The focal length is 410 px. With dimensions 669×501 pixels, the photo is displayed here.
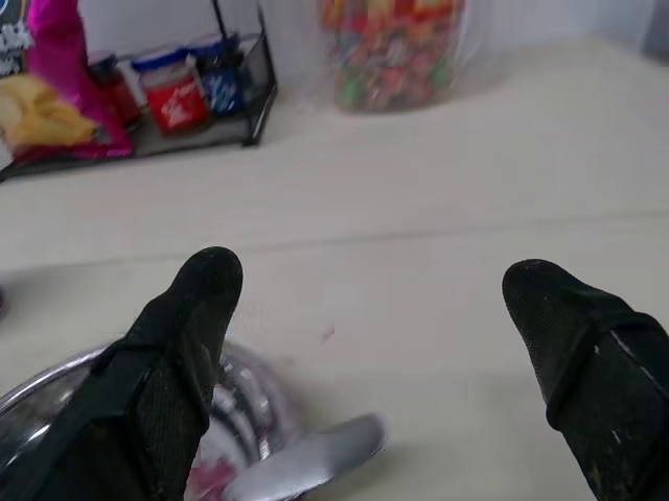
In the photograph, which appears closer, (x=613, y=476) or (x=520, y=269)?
(x=613, y=476)

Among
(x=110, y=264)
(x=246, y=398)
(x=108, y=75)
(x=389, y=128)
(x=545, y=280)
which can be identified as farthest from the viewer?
(x=108, y=75)

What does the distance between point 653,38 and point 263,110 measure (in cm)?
51.0

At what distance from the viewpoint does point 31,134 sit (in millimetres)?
400

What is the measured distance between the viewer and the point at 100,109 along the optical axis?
0.404 m

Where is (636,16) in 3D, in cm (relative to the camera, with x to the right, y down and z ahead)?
(39.4, -30.2, 52.2)

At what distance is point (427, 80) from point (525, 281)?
1.135ft

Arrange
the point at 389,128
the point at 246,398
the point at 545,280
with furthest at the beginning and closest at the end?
the point at 389,128 → the point at 246,398 → the point at 545,280

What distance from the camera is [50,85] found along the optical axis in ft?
1.229

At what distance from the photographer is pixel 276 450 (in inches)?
5.00

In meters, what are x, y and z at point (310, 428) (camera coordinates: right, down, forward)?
(-0.007, 0.067, 0.154)

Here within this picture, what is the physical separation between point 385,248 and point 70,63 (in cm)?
35.1

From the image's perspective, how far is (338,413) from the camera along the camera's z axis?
15.7 cm

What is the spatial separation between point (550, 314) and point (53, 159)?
1.677 feet

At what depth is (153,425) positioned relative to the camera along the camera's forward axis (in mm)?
61

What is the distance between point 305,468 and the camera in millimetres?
119

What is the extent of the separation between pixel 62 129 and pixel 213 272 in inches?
16.07

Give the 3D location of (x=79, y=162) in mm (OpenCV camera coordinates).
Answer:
(-263, -94, 428)

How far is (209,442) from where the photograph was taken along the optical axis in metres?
0.149

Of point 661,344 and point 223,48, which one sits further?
point 223,48

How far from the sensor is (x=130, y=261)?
0.272m

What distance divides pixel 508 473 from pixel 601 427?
69mm

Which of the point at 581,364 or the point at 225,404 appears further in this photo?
the point at 225,404
